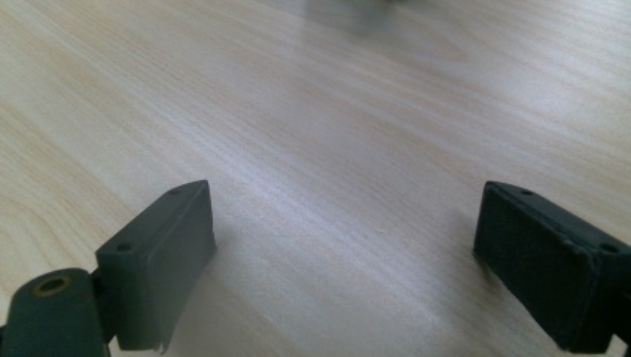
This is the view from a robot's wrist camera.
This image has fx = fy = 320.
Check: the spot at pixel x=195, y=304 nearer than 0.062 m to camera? no
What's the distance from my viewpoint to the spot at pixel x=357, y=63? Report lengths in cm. 14.1 cm
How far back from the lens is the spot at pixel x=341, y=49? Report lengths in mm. 145 mm
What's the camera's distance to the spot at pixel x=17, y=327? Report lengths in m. 0.047 m
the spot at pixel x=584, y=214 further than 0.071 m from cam yes
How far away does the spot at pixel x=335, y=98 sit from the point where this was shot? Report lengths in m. 0.132 m
